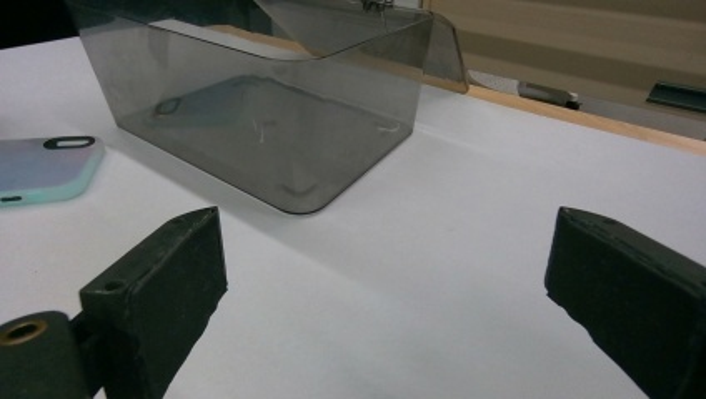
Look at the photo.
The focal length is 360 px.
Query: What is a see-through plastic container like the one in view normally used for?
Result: It is normally used for holding or storing things.
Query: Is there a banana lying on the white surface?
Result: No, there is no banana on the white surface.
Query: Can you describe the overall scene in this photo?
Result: A see-through grey plastic container sits on a white surface, with part of a pale phone or phone case at the left edge. Two dark gripper jaws reach in from the lower left and lower right.
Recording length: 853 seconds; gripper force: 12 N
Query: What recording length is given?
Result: 853 seconds
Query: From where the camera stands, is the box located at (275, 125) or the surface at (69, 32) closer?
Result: the box located at (275, 125)
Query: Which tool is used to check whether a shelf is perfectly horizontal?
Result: A spirit level is used to check whether a shelf is horizontal.
